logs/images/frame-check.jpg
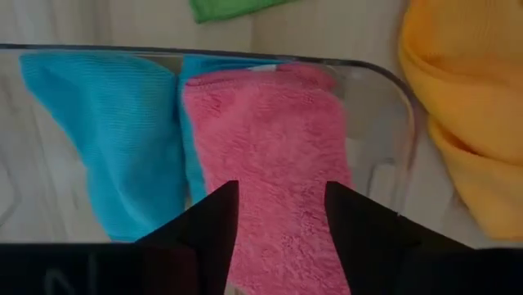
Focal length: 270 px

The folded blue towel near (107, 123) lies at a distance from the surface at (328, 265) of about 16.2 cm.
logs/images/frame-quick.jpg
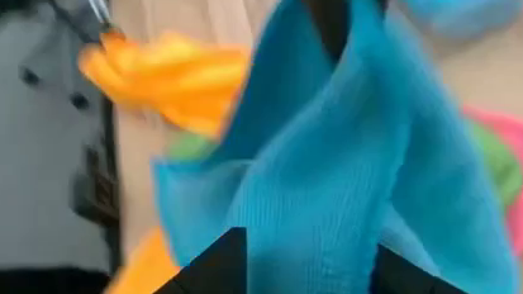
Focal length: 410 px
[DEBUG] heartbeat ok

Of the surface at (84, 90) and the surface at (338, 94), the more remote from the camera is the surface at (84, 90).
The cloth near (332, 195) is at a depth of 9.2 cm.
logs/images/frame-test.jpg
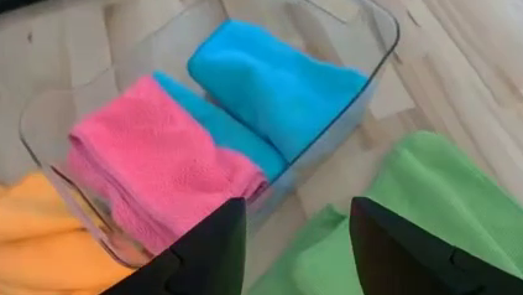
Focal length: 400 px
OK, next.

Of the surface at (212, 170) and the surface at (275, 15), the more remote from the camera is the surface at (275, 15).
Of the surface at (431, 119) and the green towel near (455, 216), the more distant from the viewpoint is the surface at (431, 119).
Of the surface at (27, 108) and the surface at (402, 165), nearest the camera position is the surface at (402, 165).
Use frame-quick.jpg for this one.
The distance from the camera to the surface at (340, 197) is 9.0 cm.
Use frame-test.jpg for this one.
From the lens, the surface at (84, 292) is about 31.2 cm away.
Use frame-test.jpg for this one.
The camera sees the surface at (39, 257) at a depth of 32.1 cm.
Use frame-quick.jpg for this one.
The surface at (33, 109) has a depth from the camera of 184.9 cm.
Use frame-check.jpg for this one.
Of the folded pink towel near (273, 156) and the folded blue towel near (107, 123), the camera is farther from the folded blue towel.
